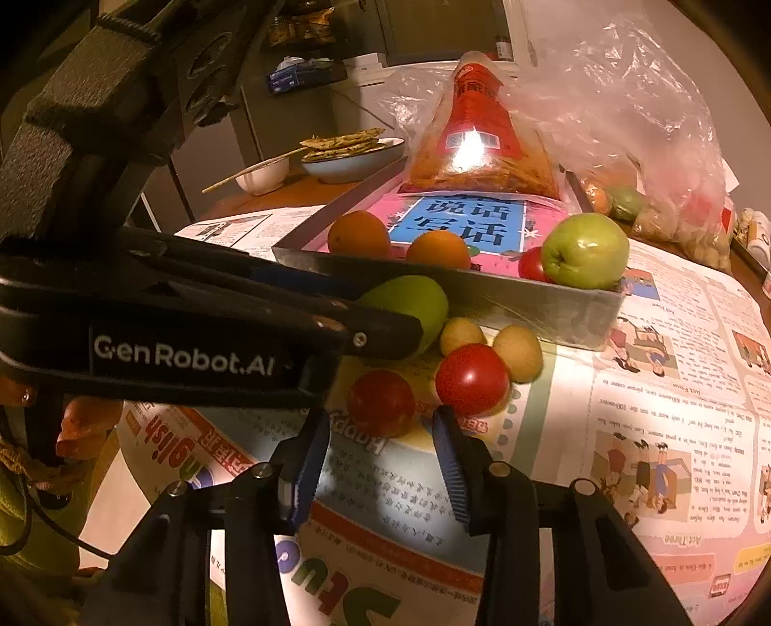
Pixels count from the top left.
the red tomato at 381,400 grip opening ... 1 in
